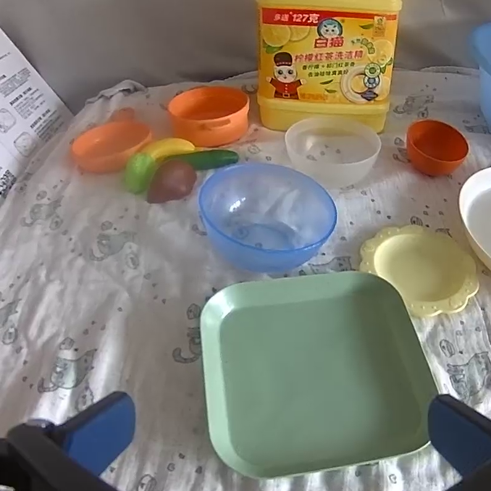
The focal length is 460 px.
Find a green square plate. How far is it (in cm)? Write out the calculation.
Location: (317, 372)
Opposite edges: (205, 386), (425, 360)
Size in pixels = sqrt((425 - 205)**2 + (386 - 360)**2) = 222 px
Real size ~ 14.4 cm
Depth = focal length * real size / size in pixels = 460 * 14.4 / 222 = 29.8 cm
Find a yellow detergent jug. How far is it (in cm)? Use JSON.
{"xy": [328, 23], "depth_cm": 40.6}
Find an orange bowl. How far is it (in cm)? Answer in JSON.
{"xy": [437, 149], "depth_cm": 45.1}
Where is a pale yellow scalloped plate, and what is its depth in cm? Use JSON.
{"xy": [434, 275], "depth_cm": 35.5}
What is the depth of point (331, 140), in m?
0.465
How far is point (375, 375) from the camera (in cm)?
29.3
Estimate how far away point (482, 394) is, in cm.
28.1
